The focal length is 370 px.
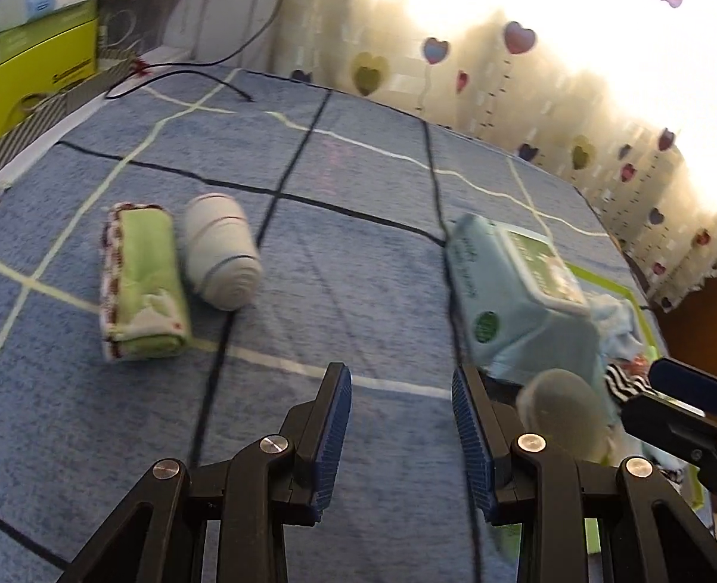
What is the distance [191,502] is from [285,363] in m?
0.16

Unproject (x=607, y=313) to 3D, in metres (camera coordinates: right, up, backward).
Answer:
(0.230, -0.022, -0.285)

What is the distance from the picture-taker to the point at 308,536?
0.522 ft

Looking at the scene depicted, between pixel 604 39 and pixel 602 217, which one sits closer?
pixel 604 39

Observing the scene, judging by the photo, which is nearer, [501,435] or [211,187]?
[501,435]

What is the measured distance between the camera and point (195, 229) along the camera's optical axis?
0.719 feet

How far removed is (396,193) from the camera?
1.251 feet

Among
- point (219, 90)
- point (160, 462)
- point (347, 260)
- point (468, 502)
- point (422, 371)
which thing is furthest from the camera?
point (219, 90)

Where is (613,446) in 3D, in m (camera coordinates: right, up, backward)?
(0.194, -0.124, -0.216)

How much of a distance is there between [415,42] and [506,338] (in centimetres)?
48.5

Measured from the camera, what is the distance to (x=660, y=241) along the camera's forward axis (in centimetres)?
75.8

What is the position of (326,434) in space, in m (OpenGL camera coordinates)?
(-0.008, -0.035, -0.085)

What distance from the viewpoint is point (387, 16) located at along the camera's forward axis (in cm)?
45.7

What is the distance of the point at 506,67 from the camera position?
55.0cm

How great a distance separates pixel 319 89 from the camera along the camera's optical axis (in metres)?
0.51

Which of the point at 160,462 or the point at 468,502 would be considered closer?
the point at 160,462

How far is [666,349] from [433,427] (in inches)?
14.62

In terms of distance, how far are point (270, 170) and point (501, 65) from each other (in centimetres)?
50.6

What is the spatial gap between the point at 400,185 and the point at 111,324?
0.32 metres

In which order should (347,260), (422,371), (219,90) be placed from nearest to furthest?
(422,371) → (347,260) → (219,90)

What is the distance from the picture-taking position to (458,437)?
22.1cm

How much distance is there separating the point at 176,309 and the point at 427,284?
198mm

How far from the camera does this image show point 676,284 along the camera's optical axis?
2.527ft
